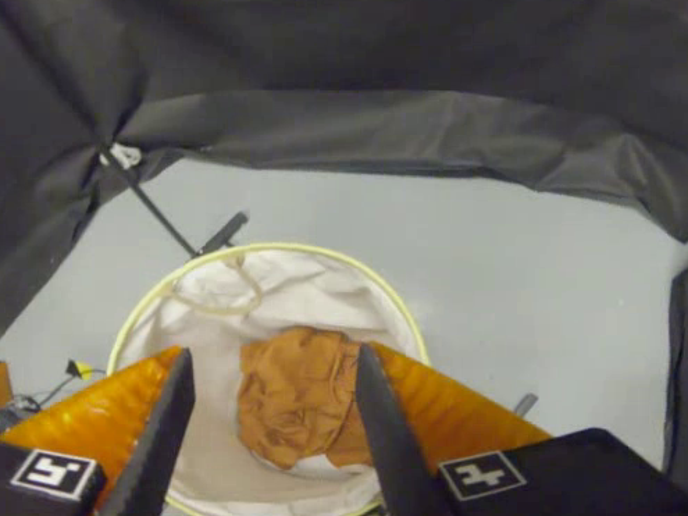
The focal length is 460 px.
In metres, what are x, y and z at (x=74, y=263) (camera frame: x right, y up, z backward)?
(-0.759, -0.047, -1.105)

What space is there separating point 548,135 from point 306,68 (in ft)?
2.001

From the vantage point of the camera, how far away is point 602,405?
0.851 meters

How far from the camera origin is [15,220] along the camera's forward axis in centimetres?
103.0

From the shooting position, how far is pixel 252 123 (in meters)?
1.044

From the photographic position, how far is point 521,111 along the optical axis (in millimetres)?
934

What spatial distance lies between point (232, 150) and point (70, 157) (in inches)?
18.24

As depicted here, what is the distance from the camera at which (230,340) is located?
2.330 feet

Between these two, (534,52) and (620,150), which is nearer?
(534,52)

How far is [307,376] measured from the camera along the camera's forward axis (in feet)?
2.393

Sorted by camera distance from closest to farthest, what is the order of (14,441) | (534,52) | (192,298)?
(14,441), (192,298), (534,52)

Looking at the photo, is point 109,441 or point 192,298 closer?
point 109,441

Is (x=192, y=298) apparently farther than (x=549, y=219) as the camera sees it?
No

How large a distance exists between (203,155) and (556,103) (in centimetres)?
92.9

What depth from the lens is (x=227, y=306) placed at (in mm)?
618

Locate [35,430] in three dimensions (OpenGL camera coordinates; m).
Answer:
(-0.077, -0.057, -0.090)

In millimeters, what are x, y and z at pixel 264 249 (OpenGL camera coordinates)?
(-96, 10, -535)

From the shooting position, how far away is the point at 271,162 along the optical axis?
1146 mm

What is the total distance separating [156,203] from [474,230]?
867 mm

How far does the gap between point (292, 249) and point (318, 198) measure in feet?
2.064

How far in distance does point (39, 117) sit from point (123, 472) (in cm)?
116.7

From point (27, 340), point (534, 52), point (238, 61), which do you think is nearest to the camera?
point (534, 52)

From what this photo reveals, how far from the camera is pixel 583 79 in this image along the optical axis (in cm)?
75.7
